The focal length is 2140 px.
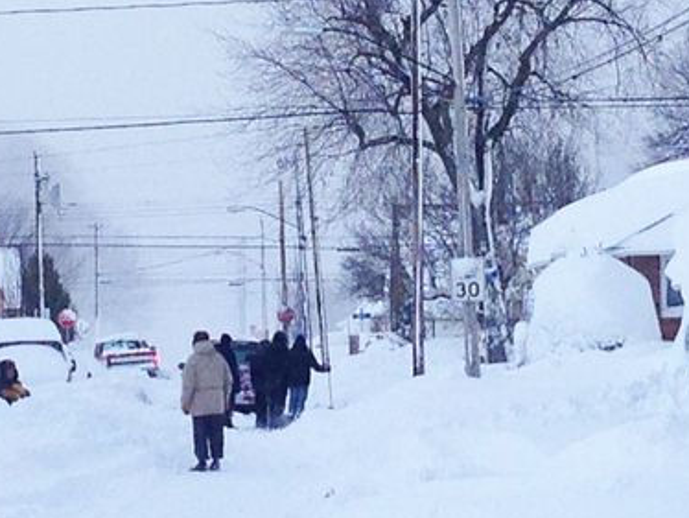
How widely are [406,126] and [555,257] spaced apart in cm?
1442

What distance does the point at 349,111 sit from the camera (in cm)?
5028

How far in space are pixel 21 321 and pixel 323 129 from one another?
940 cm

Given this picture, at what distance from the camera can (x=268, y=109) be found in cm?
5080

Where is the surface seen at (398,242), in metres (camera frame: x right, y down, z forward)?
(1.99, -0.61, 78.94)

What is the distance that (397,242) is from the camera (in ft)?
242

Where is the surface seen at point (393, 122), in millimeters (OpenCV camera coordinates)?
(1175, -3291, 51857)

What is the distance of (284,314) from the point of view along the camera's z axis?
175 ft

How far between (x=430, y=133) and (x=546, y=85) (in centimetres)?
437

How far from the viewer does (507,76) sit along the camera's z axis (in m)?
51.7

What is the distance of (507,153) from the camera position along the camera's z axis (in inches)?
2800

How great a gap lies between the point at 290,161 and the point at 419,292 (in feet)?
31.7

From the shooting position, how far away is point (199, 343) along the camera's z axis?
89.7 feet

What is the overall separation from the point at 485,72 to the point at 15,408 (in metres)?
24.7

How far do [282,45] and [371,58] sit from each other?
6.89ft

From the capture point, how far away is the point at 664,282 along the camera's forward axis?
6545 cm

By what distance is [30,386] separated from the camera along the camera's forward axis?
3882cm

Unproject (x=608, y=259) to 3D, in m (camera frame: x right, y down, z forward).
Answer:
(6.94, 0.00, 56.95)
